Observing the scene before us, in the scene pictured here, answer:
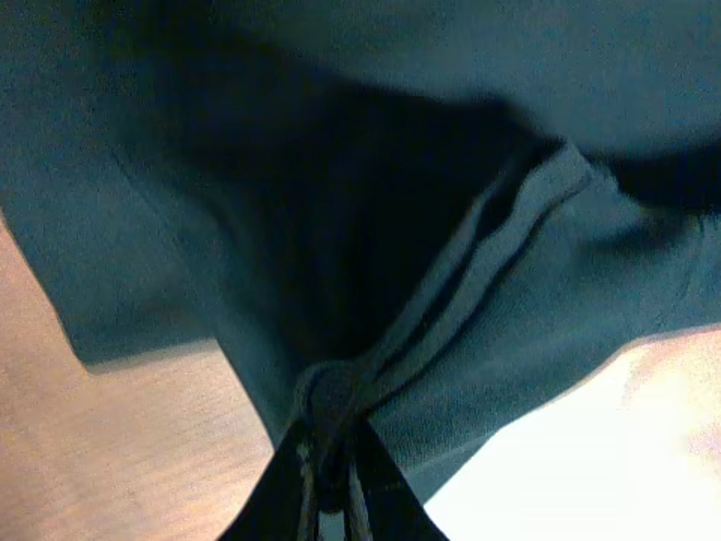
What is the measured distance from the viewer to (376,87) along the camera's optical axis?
20.6cm

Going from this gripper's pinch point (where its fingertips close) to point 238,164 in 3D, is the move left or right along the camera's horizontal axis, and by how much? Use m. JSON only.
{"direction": "left", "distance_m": 0.046}

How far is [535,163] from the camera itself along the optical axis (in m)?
0.211

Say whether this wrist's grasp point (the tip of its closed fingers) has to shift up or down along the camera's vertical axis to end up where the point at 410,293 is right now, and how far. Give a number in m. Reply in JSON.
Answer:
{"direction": "up", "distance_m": 0.024}

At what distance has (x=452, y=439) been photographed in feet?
0.691

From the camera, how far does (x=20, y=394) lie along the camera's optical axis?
21.7cm

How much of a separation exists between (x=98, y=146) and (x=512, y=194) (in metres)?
0.177

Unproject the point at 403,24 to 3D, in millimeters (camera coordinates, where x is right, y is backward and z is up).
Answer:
(17, -203, 102)

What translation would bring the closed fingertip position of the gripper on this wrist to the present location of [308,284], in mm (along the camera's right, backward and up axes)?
(-16, -113, 28)

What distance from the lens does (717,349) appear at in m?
0.241

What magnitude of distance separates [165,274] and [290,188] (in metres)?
0.067

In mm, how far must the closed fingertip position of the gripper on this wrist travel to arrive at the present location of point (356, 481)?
26

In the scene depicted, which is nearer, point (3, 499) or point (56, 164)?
point (56, 164)

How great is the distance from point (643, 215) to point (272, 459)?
0.679 feet

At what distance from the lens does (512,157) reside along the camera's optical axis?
21.1 centimetres

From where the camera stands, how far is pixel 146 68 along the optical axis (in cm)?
20.0

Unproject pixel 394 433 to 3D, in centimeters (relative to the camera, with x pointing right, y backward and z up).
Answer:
(1.4, -20.2, -6.7)

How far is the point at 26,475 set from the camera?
222mm

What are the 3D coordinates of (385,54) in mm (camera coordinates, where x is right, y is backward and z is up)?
(10, -203, 90)

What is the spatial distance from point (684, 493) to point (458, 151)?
20.4 cm

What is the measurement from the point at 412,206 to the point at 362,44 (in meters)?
0.070

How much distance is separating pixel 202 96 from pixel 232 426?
0.149m

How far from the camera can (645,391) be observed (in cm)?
24.1
